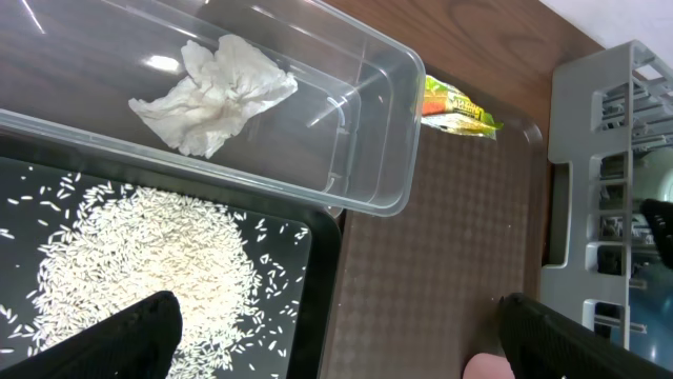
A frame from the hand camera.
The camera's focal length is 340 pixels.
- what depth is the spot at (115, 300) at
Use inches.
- 9.7 in
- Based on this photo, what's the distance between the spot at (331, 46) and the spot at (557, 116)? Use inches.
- 15.8 in
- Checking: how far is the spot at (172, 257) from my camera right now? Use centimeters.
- 26.6 cm
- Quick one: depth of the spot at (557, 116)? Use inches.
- 19.7 in
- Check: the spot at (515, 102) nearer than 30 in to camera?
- yes
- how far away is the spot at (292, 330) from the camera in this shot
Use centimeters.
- 30.6 cm
